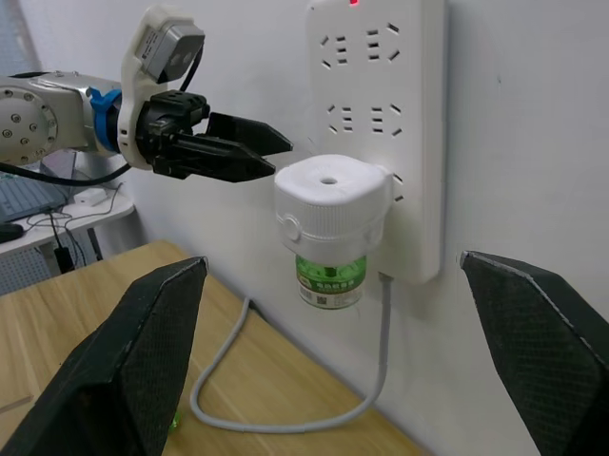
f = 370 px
<question>Compared to the green-labelled liquid bottle near column 330, row 280, how much farther from the lens is point column 208, row 142? Report lengths in meters.</question>
<answer>0.042 m.</answer>
<question>Please tell me the depth of point column 394, row 439 as seen from the camera. Report lengths in meters.</question>
<answer>0.338 m.</answer>
<question>Compare the depth of point column 278, row 393 and point column 559, row 380; which is closer to the camera?</question>
<answer>Point column 559, row 380.</answer>
<question>How far apart, point to point, are point column 364, row 194 and the green-labelled liquid bottle near column 330, row 280? Report lengths in meters.</question>
<answer>0.057 m.</answer>
<question>Say how far point column 480, row 284 is from point column 394, row 439. Report lengths in meters.</question>
<answer>0.303 m.</answer>
